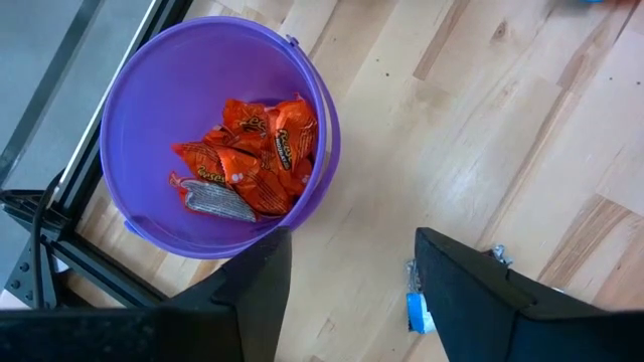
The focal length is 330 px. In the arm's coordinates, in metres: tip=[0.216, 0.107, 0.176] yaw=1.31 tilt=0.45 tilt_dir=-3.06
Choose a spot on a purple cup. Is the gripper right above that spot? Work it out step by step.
Purple cup: pixel (216, 131)
Going straight down, the gripper lands at: (371, 220)
Offset right in the image: about -0.134 m
Offset up in the image: about 0.080 m
Image right, in the arm's axes = (cos(yaw), sin(yaw)) = (cos(1.31), sin(1.31)) = (0.258, 0.966)
Image up, in the arm's axes = (-sin(yaw), cos(yaw)) = (-0.966, 0.258)
Move = offset right * image right + offset up * image up = -0.134 * (0.258, 0.966) + 0.080 * (-0.966, 0.258) = (-0.112, -0.109) m
Goal = tip + move = (0.216, 0.107) + (-0.112, -0.109) = (0.104, -0.002) m
Length of the move = sqrt((-0.112)^2 + (-0.109)^2) = 0.156 m
Lined up (within 0.02 m)? 0.156 >= 0.02, so no
